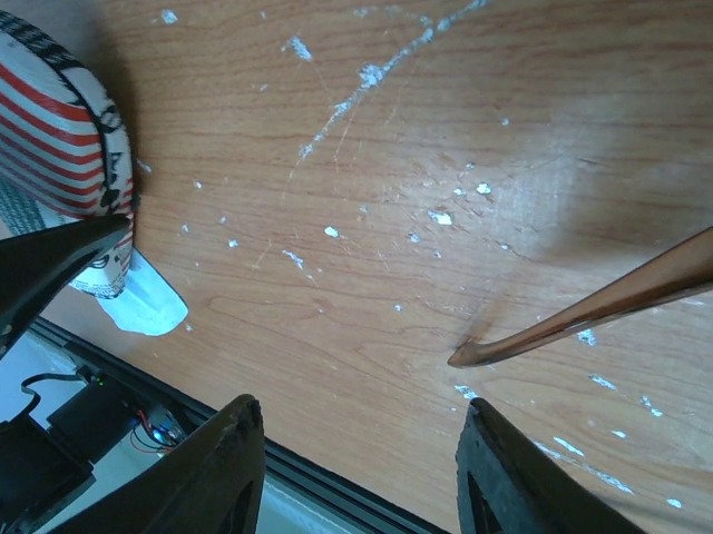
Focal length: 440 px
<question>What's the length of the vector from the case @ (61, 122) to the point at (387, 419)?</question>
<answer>My estimate is 16.9 centimetres.</answer>
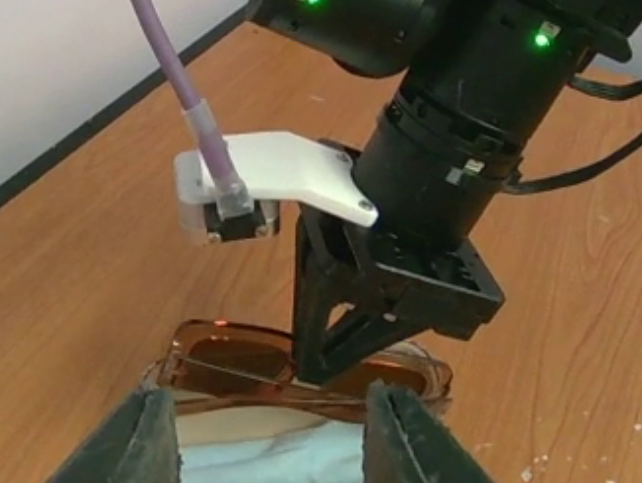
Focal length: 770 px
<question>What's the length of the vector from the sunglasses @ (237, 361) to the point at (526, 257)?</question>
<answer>My estimate is 27.4 centimetres.</answer>
